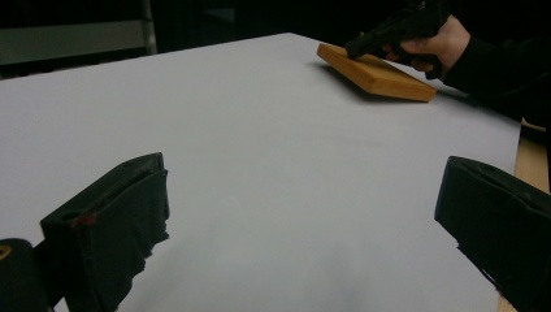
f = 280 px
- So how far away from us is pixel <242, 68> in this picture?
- Pixel <242, 68> sits about 45 cm away.
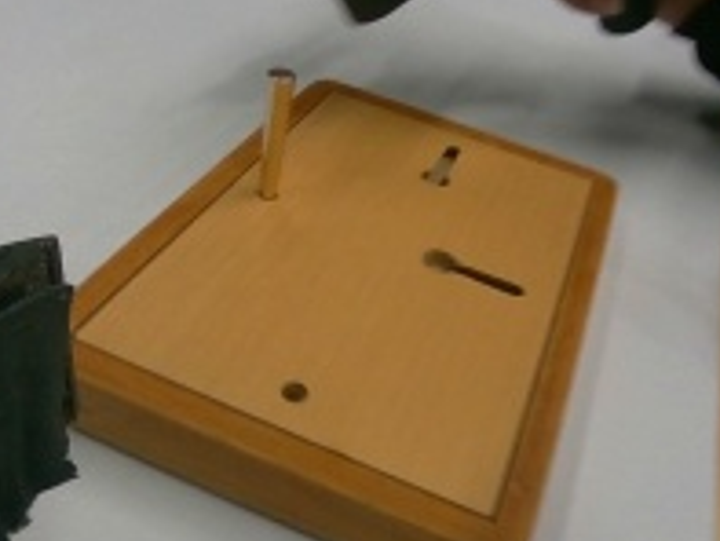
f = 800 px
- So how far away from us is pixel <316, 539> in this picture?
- Pixel <316, 539> sits about 18 cm away.
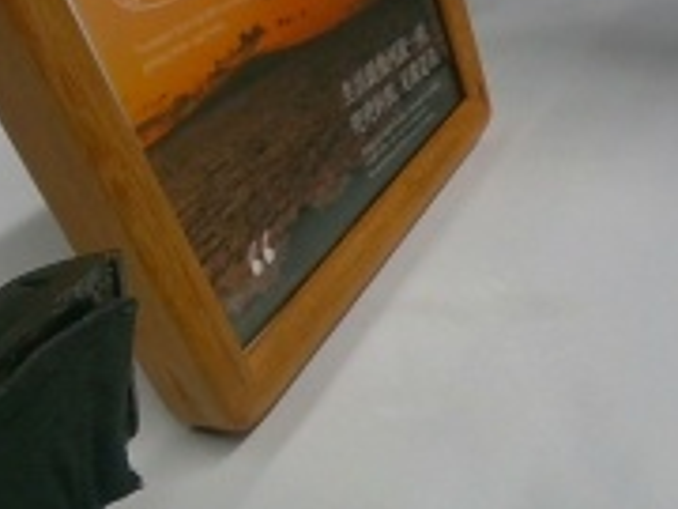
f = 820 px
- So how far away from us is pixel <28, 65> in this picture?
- Pixel <28, 65> sits about 15 cm away.
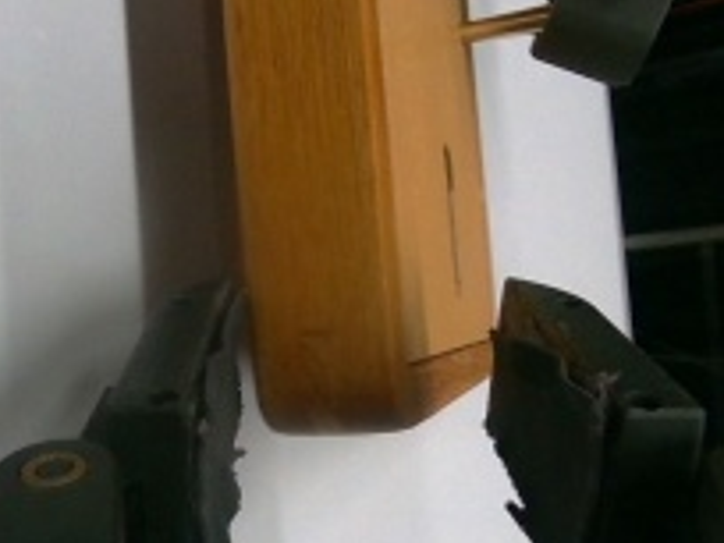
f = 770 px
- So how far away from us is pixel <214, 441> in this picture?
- Pixel <214, 441> sits about 8 cm away.
